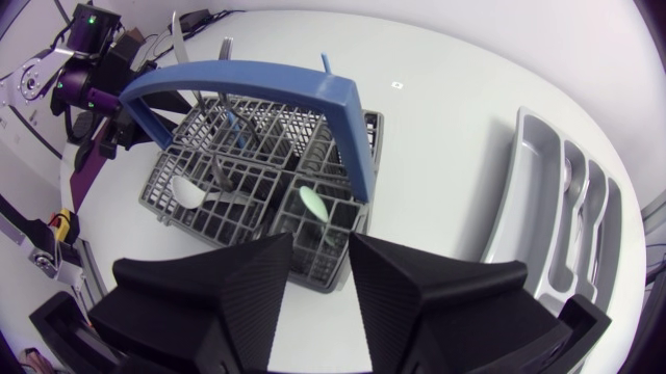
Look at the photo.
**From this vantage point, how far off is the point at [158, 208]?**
around 18.5cm

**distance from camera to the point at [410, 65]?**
around 39.9cm

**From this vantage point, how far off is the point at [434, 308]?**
around 3.8cm

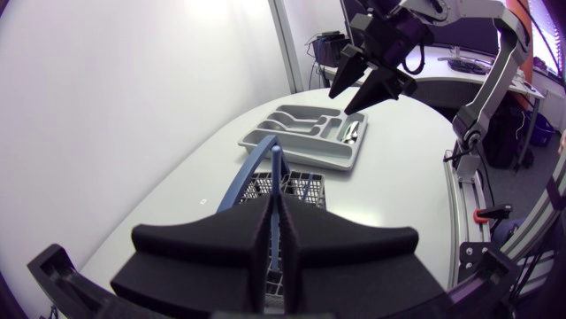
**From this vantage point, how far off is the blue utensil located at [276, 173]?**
around 10.6cm

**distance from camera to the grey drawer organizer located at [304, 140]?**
around 59.1cm

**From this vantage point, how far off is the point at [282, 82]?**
around 136.6cm

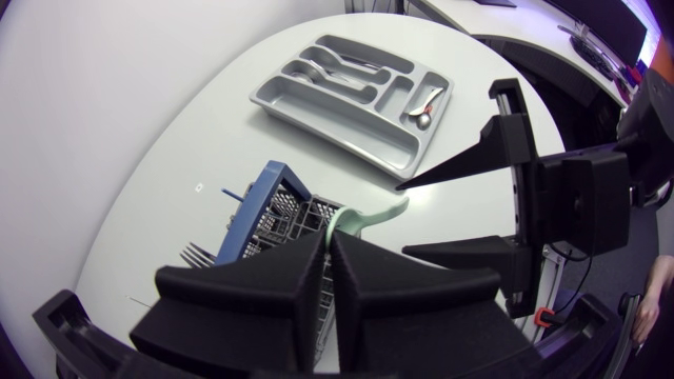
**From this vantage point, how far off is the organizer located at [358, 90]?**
around 47.6cm

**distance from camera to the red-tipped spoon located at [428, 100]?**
around 45.8cm

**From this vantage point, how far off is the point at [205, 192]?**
around 43.8cm

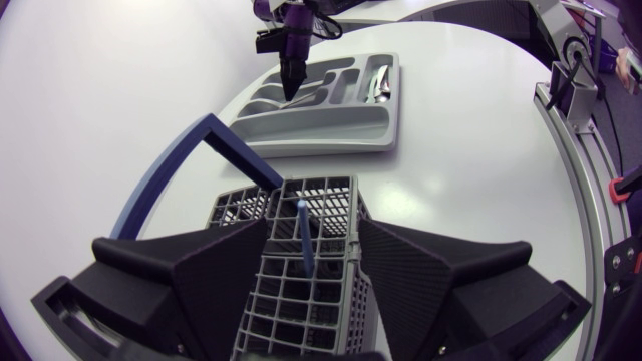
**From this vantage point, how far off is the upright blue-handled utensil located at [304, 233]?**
around 10.6cm

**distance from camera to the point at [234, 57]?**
around 85.9cm

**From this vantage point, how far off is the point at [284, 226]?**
around 17.1cm

